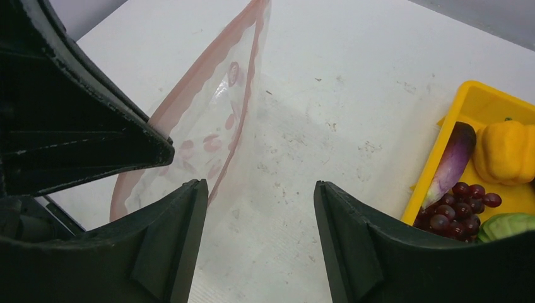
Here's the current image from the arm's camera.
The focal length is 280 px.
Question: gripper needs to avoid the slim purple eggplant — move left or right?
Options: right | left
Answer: left

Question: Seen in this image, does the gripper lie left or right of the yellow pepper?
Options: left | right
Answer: left

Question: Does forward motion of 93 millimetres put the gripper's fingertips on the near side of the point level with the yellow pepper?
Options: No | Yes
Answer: Yes

